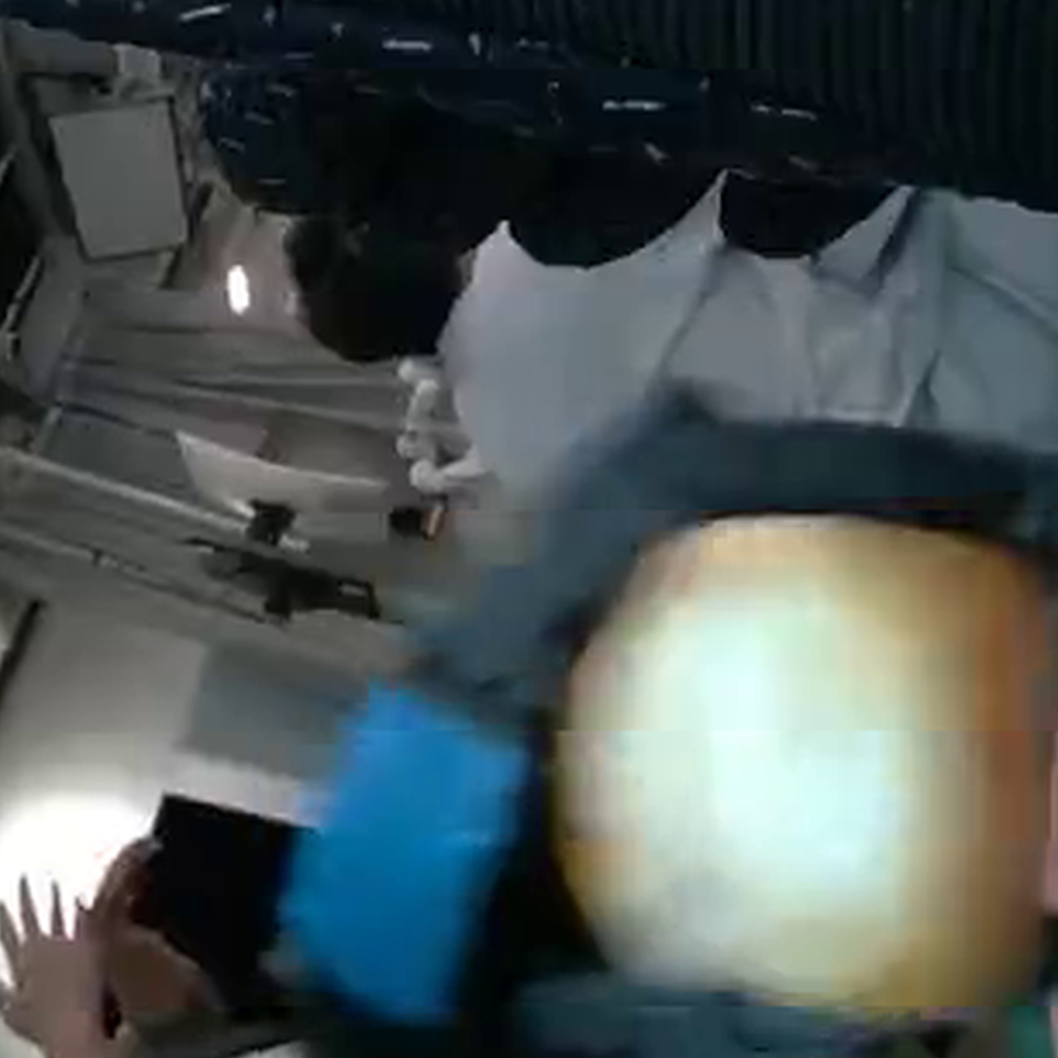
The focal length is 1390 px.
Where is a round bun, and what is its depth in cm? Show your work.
Location: (804, 742)
Opposite edges: (558, 749), (1043, 774)
Size in pixels = √((1043 − 558)² + (774 − 749)²) = 486 px
Actual size ≈ 5.0 cm
Distance from the camera = focal length × actual size ÷ size in pixels = 1390 × 5.0 ÷ 486 = 14.3 cm
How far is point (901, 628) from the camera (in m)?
0.14
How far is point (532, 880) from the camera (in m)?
0.16
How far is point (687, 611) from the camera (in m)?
0.15
